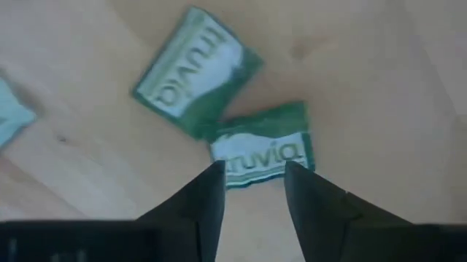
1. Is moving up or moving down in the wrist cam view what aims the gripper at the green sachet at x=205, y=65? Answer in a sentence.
Move up in the image.
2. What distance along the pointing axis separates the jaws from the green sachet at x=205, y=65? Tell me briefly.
About 0.8 centimetres along the axis.
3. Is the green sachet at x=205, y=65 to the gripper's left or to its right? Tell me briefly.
Easy: left.
